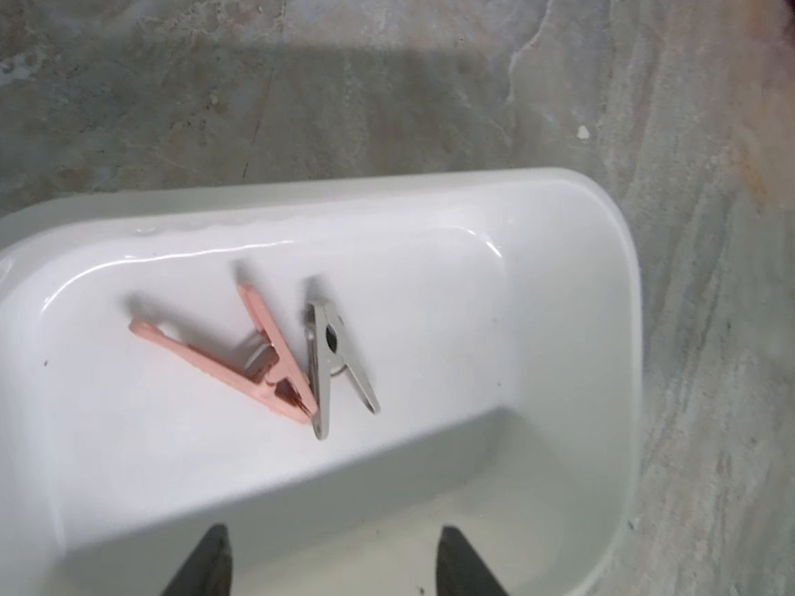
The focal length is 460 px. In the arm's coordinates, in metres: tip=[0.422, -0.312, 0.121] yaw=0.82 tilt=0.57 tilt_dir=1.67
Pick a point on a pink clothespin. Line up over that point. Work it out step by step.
Pink clothespin: at (257, 391)
Spot straight below the gripper: (236, 397)
Error right in the picture ≈ 0.006 m
Error up in the picture ≈ 0.004 m
Picture right, in the arm's axes = (cos(yaw), sin(yaw)) = (cos(0.82), sin(0.82)) = (0.682, 0.731)
Picture up, in the arm's axes = (-sin(yaw), cos(yaw)) = (-0.731, 0.682)
Move = error right × picture right + error up × picture up = 0.006 × (0.682, 0.731) + 0.004 × (-0.731, 0.682) = (0.001, 0.007) m
New position = tip + move = (0.422, -0.312) + (0.001, 0.007) = (0.423, -0.305) m
Distance to move = √(0.001² + 0.007²) = 0.007 m
Lined up already (within 0.02 m)? 0.007 < 0.02, so yes
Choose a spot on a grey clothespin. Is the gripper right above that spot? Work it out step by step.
Grey clothespin: at (337, 359)
Spot straight below the gripper: (236, 397)
Error right in the picture ≈ 0.043 m
Error up in the picture ≈ 0.013 m
Picture right, in the arm's axes = (cos(yaw), sin(yaw)) = (cos(0.82), sin(0.82)) = (0.682, 0.731)
Picture up, in the arm's axes = (-sin(yaw), cos(yaw)) = (-0.731, 0.682)
Move = error right × picture right + error up × picture up = 0.043 × (0.682, 0.731) + 0.013 × (-0.731, 0.682) = (0.020, 0.040) m
New position = tip + move = (0.422, -0.312) + (0.020, 0.040) = (0.442, -0.272) m
Distance to move = √(0.020² + 0.040²) = 0.045 m
Lined up (within 0.02 m)? 0.045 ≥ 0.02, so no
